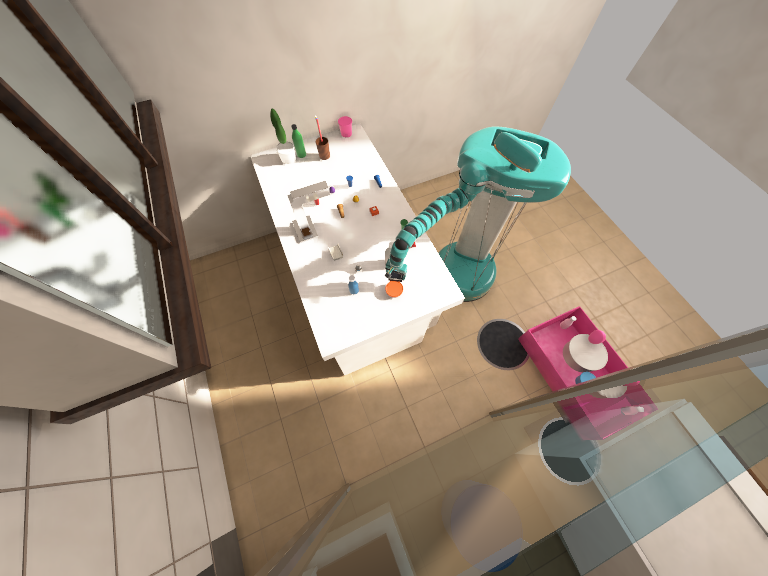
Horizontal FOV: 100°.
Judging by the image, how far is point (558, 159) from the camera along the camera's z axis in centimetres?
173.7

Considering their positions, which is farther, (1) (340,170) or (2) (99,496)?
(1) (340,170)

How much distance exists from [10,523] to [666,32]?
6.266m

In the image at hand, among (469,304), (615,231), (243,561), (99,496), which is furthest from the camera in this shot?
(615,231)

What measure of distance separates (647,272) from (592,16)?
219.9 centimetres

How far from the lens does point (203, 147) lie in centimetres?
217.3

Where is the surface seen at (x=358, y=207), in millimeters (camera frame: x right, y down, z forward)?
(-170, -537, 2149)

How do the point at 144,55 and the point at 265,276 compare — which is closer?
the point at 144,55

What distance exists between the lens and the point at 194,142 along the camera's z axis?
2.121 m

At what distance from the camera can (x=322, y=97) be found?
2219 mm

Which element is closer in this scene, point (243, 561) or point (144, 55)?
point (144, 55)

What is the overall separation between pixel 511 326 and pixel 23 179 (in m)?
2.825

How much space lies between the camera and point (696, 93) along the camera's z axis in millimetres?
3636

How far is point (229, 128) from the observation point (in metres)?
2.138

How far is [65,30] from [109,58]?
15.25 inches

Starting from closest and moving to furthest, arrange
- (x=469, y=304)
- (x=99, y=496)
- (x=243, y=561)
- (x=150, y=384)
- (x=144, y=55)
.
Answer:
(x=150, y=384) < (x=99, y=496) < (x=144, y=55) < (x=243, y=561) < (x=469, y=304)

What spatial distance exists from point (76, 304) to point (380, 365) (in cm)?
201.9

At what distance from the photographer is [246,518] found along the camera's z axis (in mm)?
2137

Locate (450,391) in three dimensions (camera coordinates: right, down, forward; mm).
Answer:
(516, 803, 2500)

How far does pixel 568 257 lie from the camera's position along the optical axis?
3.039 m

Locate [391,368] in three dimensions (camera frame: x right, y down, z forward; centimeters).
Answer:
(6.0, 64.4, 257.5)

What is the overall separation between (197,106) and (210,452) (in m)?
2.217

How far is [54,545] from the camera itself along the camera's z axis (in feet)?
3.381
